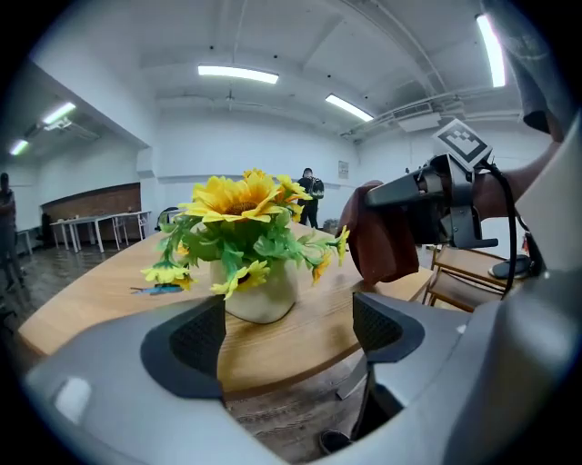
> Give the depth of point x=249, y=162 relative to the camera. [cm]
296.7 cm
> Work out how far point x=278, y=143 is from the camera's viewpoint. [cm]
308.8 cm
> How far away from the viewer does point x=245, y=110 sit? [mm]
2574 mm
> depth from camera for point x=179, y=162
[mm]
2351 mm
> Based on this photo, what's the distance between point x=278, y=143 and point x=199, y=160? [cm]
191.7 cm
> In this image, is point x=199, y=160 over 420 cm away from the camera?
no
